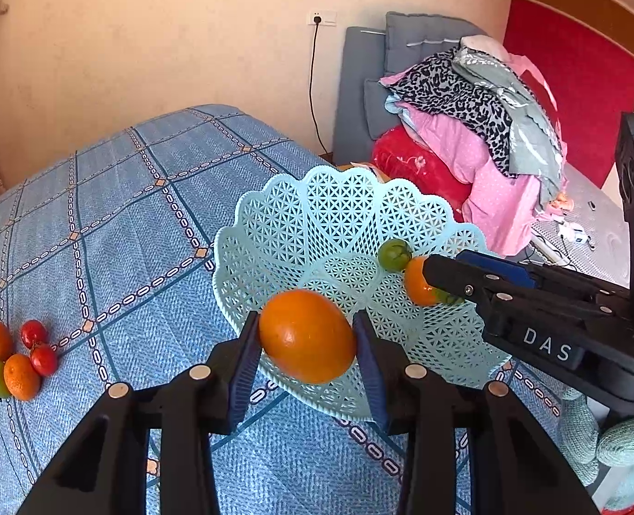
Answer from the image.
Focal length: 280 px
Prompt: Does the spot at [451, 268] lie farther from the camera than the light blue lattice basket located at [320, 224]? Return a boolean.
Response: False

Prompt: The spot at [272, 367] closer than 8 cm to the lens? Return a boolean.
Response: False

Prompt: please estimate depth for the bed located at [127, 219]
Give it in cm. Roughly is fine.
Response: 26 cm

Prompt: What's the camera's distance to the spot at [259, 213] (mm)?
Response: 210 mm

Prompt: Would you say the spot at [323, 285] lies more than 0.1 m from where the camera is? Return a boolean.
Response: True

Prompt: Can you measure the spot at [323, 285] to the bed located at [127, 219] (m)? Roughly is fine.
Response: 0.22 m

